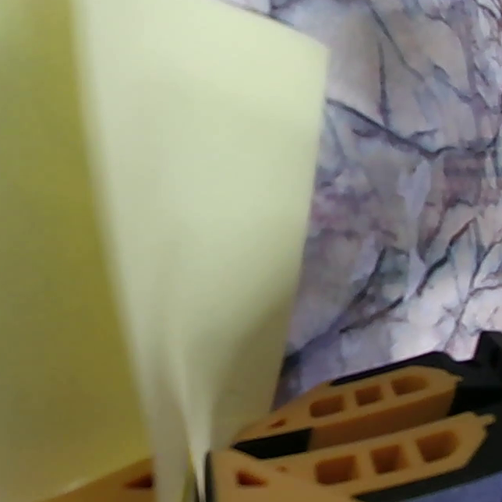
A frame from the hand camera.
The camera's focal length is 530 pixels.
Question: teleop check: sideways distance from claw to the paper plane at x=58, y=204, in millimeters?
Answer: left by 18

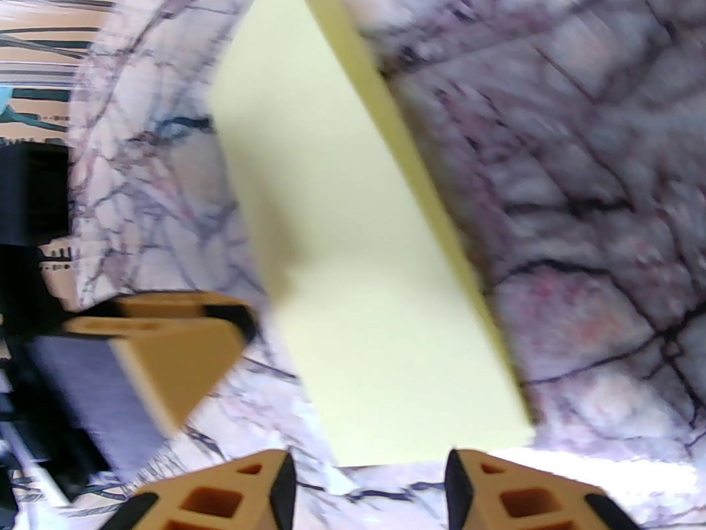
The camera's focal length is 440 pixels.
Question: teleop check: sideways distance from claw to the sheet at x=363, y=245, in millimeters?
Answer: left by 6

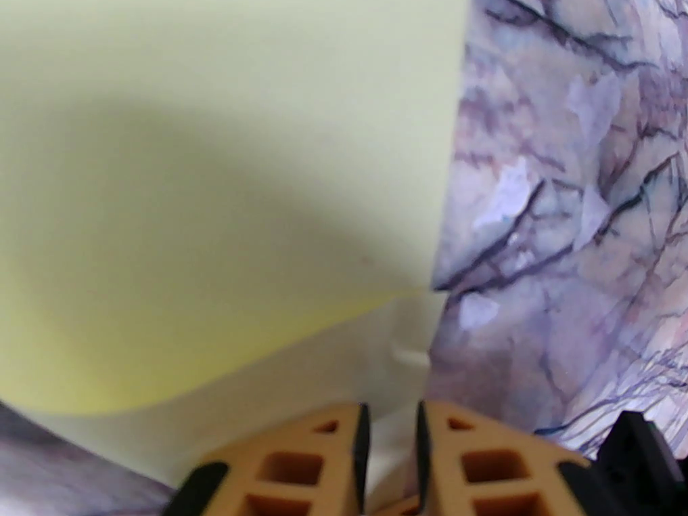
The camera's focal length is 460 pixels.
Question: teleop check: sideways distance from claw to the sheet at x=204, y=63, in millimeters?
Answer: left by 23

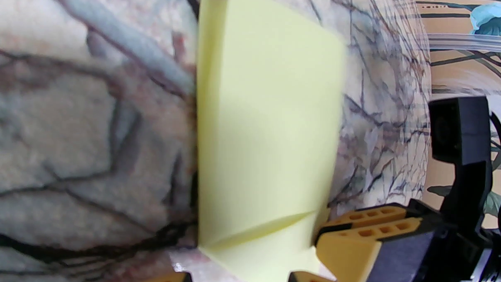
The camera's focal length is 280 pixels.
Question: teleop check: sideways distance from claw to the paper at x=265, y=107, in millimeters?
Answer: right by 18

